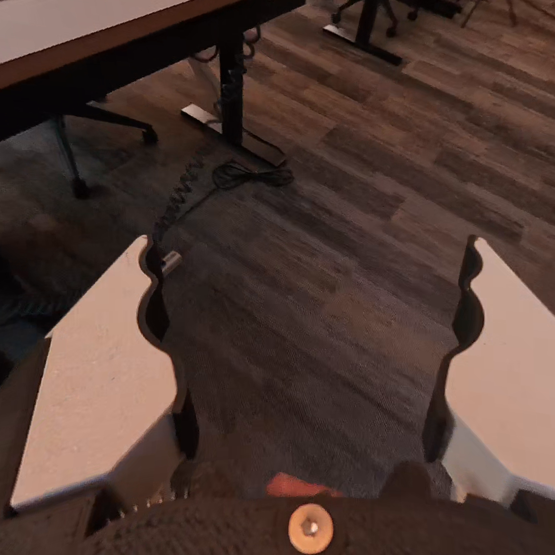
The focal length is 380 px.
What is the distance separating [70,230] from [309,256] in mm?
842

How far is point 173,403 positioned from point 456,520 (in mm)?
49

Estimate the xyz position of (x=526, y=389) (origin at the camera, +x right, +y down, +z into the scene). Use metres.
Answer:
(0.048, 0.021, 0.070)

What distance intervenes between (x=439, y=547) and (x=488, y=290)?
0.07m

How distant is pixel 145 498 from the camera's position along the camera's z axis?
7.1 centimetres

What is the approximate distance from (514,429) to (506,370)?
13mm

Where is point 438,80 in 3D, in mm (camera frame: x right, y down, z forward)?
(1015, -1235, 2251)

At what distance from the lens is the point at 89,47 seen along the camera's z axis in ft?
2.06

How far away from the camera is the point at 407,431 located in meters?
1.10

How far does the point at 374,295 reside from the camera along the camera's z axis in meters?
1.35

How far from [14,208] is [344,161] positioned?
131.1 centimetres

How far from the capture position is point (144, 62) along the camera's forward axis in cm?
76.3

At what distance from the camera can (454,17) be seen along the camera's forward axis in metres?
2.80

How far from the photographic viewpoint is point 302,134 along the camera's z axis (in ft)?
6.01

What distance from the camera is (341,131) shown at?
6.127 ft

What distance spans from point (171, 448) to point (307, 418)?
1.10m

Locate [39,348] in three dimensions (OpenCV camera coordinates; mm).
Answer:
(-50, 15, 87)

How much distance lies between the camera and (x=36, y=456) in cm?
6.7
